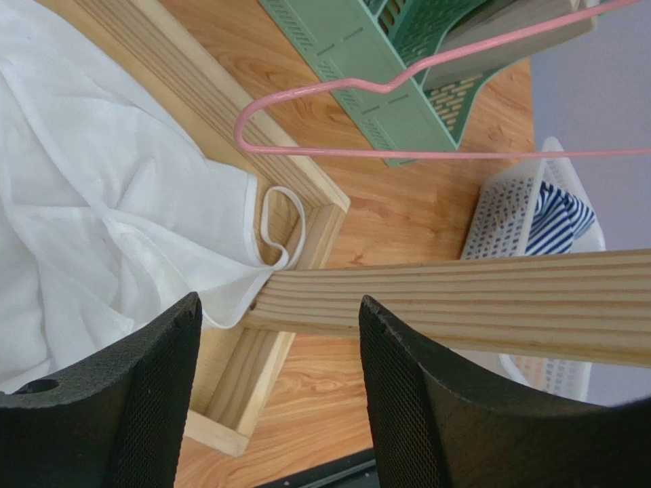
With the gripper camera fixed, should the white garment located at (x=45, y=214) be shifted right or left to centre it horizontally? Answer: right
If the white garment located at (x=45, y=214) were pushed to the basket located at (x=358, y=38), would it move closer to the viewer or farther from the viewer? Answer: farther
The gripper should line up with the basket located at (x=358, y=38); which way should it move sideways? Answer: right
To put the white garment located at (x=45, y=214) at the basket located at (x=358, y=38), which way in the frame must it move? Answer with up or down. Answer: up
